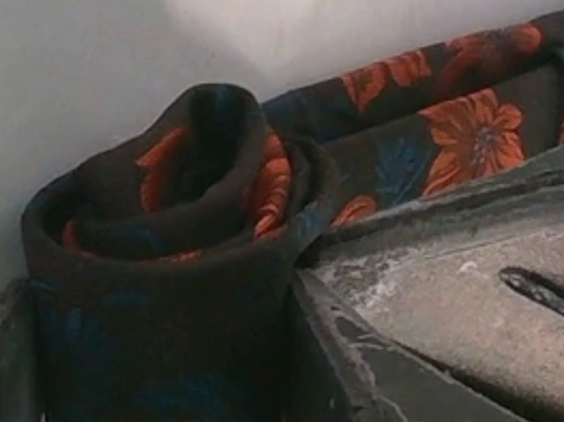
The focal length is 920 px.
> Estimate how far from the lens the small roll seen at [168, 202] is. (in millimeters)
Close to 135 millimetres.
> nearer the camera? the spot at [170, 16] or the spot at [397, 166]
The spot at [170, 16] is closer to the camera.
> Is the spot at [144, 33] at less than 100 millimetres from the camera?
No
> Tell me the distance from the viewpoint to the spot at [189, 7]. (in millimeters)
Estimated at 161 millimetres.
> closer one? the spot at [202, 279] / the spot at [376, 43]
It's the spot at [202, 279].
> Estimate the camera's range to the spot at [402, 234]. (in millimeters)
Somewhere near 157 millimetres.
